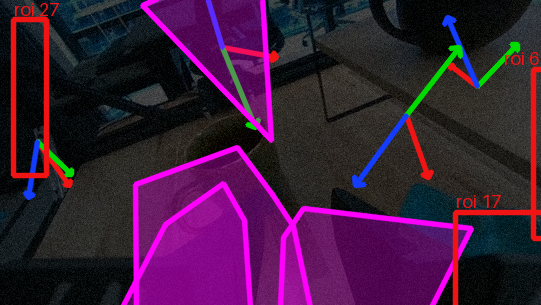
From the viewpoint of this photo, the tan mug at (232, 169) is 28 cm away.
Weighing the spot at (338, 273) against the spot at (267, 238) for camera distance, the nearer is the spot at (338, 273).
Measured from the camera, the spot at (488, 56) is 24 cm away.
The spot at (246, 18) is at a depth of 90 cm.
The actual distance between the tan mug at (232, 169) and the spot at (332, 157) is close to 19 cm.
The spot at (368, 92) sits 53 cm from the camera.
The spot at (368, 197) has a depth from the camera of 34 cm.
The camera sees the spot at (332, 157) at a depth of 42 cm.
